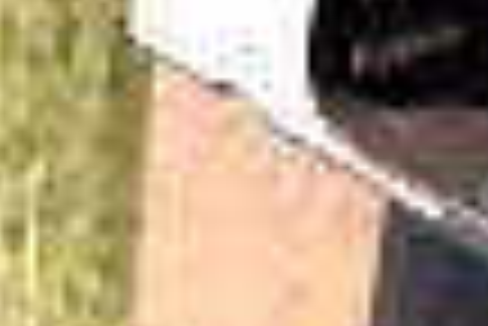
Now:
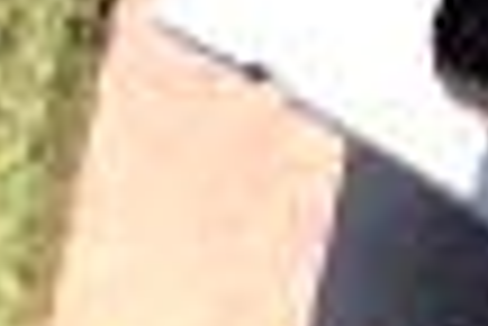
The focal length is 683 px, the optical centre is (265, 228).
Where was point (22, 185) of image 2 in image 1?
[94, 183]
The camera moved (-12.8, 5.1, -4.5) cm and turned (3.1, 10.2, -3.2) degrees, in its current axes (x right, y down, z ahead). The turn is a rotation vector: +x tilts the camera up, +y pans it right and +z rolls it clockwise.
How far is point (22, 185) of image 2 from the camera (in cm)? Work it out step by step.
In image 1: (94, 183)
Lens distortion: too large to triangulate
Depth by eye ≈ 173.4 cm
